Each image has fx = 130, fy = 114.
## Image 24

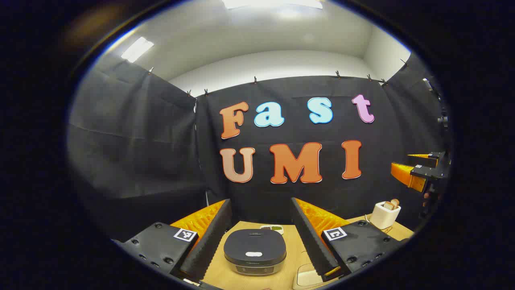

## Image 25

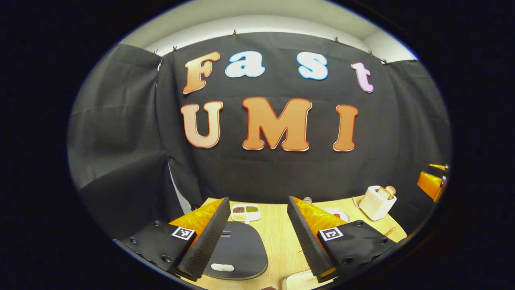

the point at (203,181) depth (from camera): 88.8 cm.
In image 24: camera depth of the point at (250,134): 100.3 cm.
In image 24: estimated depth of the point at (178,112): 97.2 cm.
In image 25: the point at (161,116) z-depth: 75.9 cm.
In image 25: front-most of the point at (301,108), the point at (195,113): The point at (301,108).
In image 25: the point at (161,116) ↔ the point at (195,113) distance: 34.5 cm.
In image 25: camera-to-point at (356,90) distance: 50.9 cm.
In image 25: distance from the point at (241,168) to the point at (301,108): 50.4 cm.
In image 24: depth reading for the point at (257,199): 93.6 cm.
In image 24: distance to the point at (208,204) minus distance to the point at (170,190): 34.6 cm.
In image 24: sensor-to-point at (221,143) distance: 109.2 cm.
